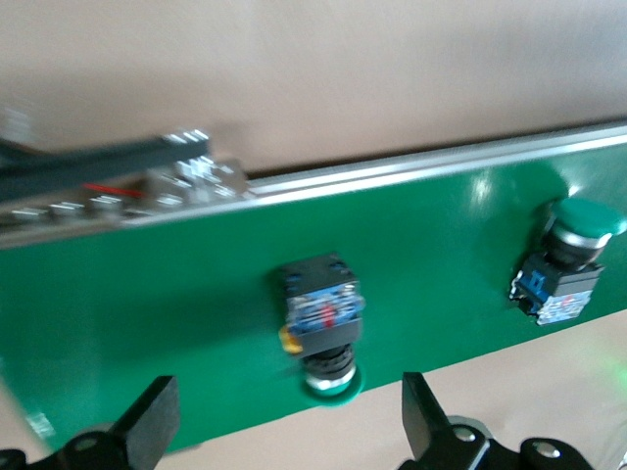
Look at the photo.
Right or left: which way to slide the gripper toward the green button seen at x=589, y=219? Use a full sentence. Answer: Compared with the jaws, the green button seen at x=589, y=219 is off to the right.
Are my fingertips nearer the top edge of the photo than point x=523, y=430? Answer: Yes.
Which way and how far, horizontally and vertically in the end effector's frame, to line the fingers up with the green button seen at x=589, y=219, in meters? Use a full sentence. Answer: To center the green button seen at x=589, y=219 on the tool axis, the gripper moves 0.166 m right and 0.069 m up.
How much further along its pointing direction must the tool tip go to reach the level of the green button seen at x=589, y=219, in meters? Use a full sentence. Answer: The along-axis distance from the fingertips to the green button seen at x=589, y=219 works out to 0.057 m.
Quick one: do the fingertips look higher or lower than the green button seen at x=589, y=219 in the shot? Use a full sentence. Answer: The fingertips are lower in the shot.
